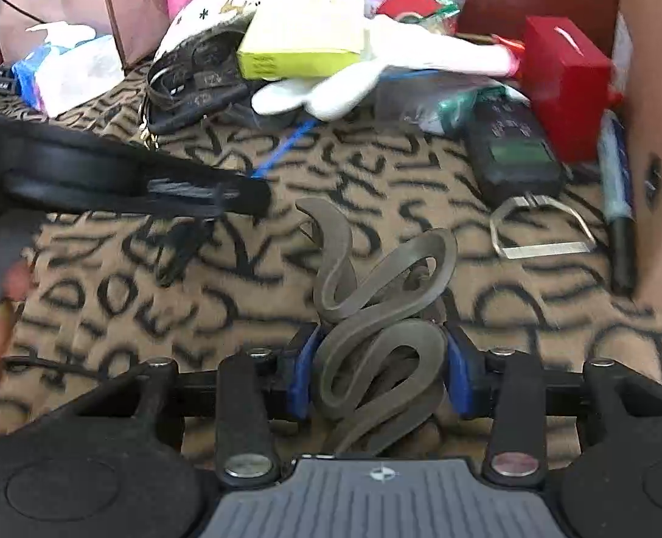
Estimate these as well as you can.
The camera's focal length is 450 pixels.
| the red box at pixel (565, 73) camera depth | 0.204 metres. |
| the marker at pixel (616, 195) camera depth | 0.202 metres. |
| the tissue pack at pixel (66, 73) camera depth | 0.381 metres. |
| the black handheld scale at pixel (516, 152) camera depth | 0.226 metres. |
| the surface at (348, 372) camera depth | 0.131 metres. |
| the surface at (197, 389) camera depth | 0.093 metres. |
